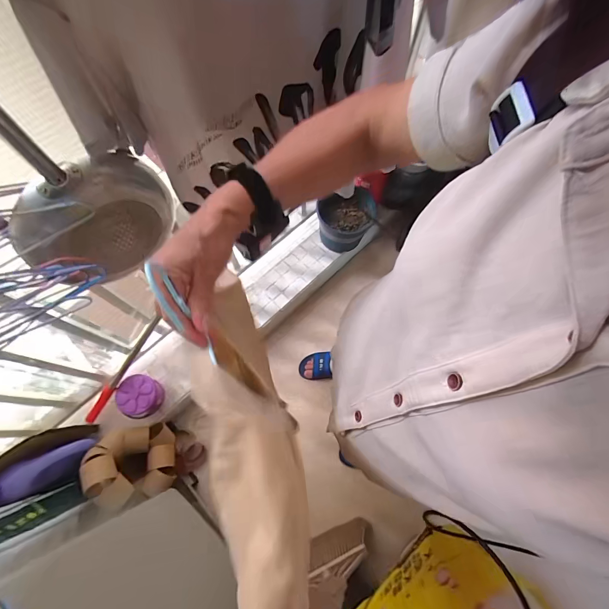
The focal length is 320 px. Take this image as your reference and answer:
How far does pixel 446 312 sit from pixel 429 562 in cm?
71.8

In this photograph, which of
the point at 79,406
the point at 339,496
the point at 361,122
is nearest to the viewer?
the point at 361,122

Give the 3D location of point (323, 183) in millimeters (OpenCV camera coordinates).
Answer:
(21, -137, 359)

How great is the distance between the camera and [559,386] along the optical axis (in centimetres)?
16.2

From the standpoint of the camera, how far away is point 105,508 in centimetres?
86.6

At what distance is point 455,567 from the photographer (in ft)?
2.023

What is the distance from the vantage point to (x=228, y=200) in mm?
300

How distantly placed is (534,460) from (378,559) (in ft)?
3.796

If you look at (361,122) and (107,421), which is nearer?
(361,122)

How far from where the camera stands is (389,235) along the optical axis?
5.469 ft

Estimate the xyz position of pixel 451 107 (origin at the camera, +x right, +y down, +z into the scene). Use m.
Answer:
(0.114, -0.152, 0.246)

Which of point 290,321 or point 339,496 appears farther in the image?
point 290,321

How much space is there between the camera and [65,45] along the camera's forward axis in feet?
1.320

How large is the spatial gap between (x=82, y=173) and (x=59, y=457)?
0.846 m

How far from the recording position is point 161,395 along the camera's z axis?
1.151m

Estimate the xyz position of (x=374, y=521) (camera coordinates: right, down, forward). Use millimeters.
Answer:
(246, 763, 1116)

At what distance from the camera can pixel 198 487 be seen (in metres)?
1.175

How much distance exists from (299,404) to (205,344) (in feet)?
3.344

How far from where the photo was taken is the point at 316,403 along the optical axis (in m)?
1.281

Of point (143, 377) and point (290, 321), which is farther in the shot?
point (290, 321)

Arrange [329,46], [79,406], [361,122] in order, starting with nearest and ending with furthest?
[361,122]
[329,46]
[79,406]

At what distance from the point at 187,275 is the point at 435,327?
0.685ft
